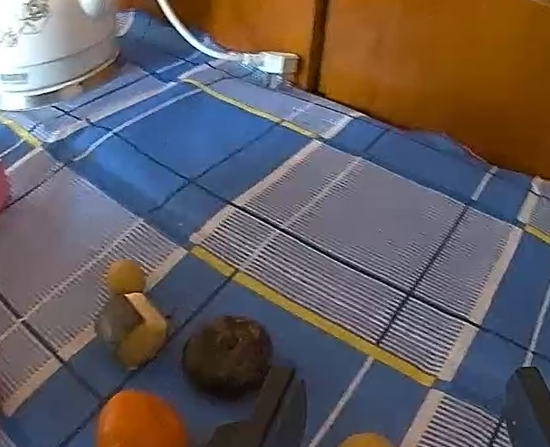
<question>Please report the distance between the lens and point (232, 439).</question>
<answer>around 3.6 inches</answer>
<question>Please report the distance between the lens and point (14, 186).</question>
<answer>around 14.0 inches</answer>
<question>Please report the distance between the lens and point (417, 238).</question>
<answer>around 13.0 inches</answer>
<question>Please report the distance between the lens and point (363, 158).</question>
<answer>around 15.6 inches</answer>
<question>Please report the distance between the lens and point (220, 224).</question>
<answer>around 13.2 inches</answer>
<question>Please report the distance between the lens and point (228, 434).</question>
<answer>around 3.7 inches</answer>
